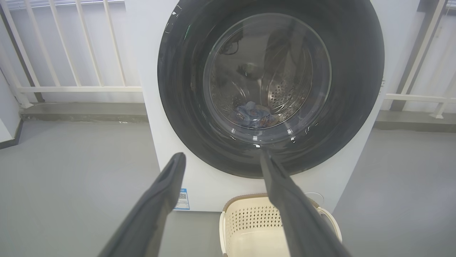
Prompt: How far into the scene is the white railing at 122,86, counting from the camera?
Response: Approximately 122.1 centimetres.

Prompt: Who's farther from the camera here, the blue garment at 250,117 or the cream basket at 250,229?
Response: The cream basket.

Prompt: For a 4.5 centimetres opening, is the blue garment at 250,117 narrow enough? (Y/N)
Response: N.

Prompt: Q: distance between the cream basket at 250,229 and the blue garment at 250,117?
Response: Approximately 38.6 centimetres.

